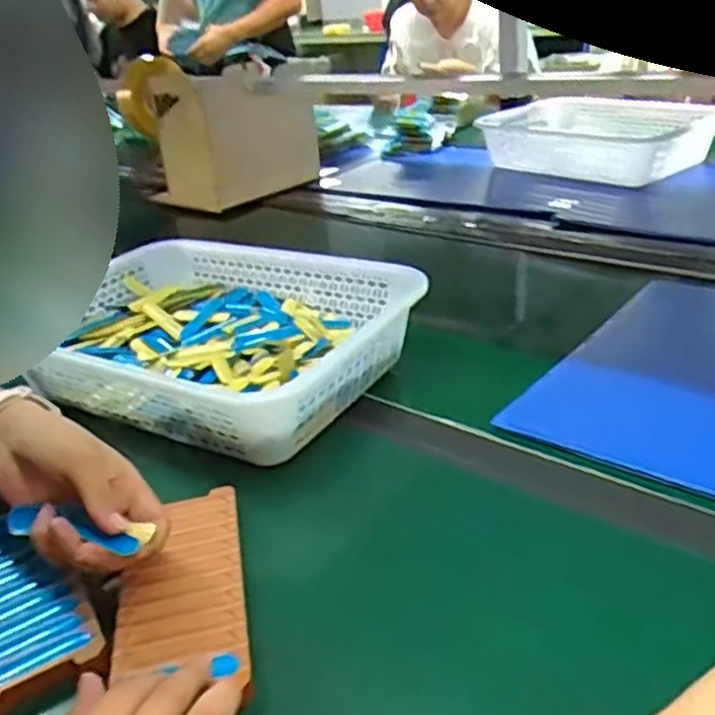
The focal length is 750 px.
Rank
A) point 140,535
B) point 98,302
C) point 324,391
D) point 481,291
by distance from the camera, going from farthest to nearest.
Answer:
point 481,291, point 98,302, point 324,391, point 140,535

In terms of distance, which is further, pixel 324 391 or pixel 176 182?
pixel 176 182

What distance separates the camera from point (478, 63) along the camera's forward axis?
2.298 meters

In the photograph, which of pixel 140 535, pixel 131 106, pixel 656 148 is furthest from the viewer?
pixel 131 106

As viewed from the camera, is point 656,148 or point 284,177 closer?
point 656,148

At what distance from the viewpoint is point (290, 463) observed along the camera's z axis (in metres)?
0.610

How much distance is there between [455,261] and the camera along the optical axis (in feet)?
5.600

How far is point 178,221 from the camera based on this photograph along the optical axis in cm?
141.0

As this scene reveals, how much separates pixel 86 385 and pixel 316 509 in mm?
256

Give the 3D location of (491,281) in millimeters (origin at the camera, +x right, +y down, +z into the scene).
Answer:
(308, -176, 1726)

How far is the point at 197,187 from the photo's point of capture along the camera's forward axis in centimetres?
135.0

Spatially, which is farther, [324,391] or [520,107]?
[520,107]

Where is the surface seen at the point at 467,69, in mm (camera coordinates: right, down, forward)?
(336, -881, 2298)

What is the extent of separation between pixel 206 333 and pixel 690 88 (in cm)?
148.9

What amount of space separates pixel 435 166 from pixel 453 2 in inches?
34.64

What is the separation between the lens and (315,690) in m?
0.426

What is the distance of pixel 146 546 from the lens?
43.1cm

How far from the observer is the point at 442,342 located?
1.787 meters

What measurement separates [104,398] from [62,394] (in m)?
0.051

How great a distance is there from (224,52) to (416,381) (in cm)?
152.6

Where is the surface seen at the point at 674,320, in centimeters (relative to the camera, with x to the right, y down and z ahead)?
(33.1, -3.9, 78.3)

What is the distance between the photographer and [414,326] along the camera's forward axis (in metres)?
1.747

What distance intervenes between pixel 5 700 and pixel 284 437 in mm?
248
